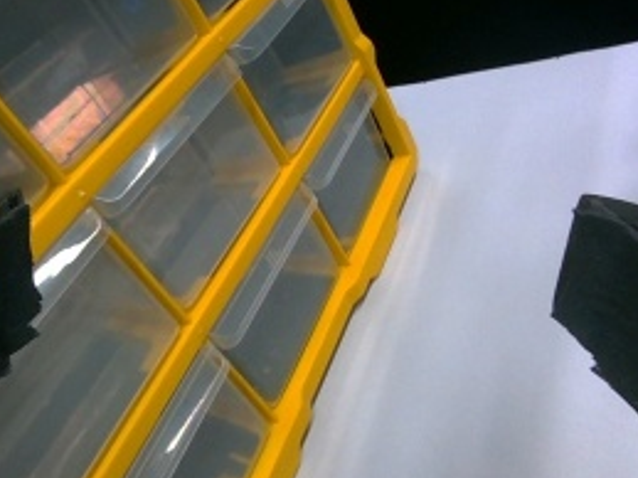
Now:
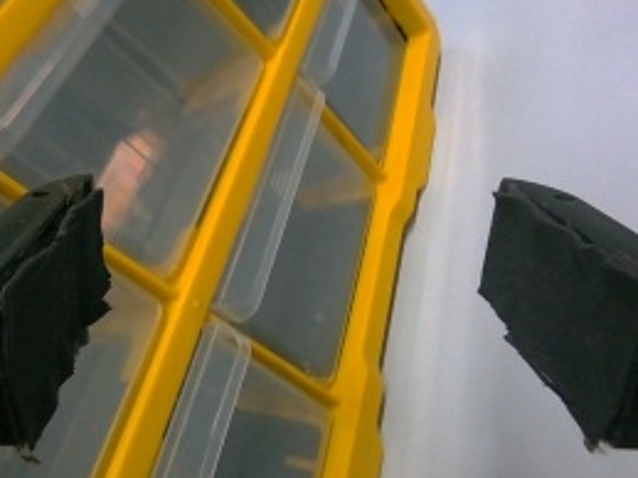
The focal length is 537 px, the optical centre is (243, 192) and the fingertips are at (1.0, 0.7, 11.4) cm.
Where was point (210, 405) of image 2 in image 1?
[191, 405]
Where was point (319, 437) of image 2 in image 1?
[257, 442]
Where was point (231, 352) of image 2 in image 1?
[214, 370]
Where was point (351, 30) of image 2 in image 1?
[348, 151]
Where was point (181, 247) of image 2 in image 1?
[198, 289]
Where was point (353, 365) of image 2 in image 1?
[293, 397]
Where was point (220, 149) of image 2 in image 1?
[238, 224]
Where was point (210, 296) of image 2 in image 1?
[210, 327]
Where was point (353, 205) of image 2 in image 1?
[320, 279]
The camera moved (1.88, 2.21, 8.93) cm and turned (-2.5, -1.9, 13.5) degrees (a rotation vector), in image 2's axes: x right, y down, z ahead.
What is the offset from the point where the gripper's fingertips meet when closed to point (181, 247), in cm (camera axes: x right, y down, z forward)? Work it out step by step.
Match in image 1: (198, 289)
Lens distortion: small
Without the rotation = (198, 289) rotated by (2.5, 1.9, -13.5) degrees = (237, 271)
Shift in x = 237 - 181 = 56 px
Pixels from centre = 237 - 243 = -6 px
Depth = (focal length × move right - pixels from centre × move ahead) / shift = (537 × 1.88 - (-6) × 8.93) / 56 = (1009.56 - (-53.58)) / 56 = 1063.14 / 56 = 19.0 cm
Right of the camera = (x - centre x) × depth / focal length = (181 - 243) × 19.0 / 537 = -2.2 cm
Down from the camera = (y - centre y) × depth / focal length = (247 - 192) × 19.0 / 537 = 1.9 cm
Offset = (right, down, depth) - fingertips = (-2.2, 1.9, 19.0) - (1.0, 0.7, 11.4) = (-3.2, 1.2, 7.6) cm
Between the fingers? no
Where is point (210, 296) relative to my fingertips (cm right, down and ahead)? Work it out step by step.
Match in image 1: (210, 327)
Lens distortion: small
Without the rotation = (210, 327) rotated by (2.5, 1.9, -13.5) degrees = (257, 304)
Shift in x = 257 - 210 = 47 px
Pixels from centre = 257 - 243 = 14 px
Depth = (focal length × move right - pixels from centre × move ahead) / shift = (537 × 1.88 - 14 × 8.93) / 47 = (1009.56 - 125.02) / 47 = 884.54 / 47 = 18.8 cm
Right of the camera = (x - centre x) × depth / focal length = (210 - 243) × 18.8 / 537 = -1.2 cm
Down from the camera = (y - centre y) × depth / focal length = (296 - 192) × 18.8 / 537 = 3.6 cm
Offset = (right, down, depth) - fingertips = (-1.2, 3.6, 18.8) - (1.0, 0.7, 11.4) = (-2.2, 2.9, 7.4) cm
Between the fingers? no
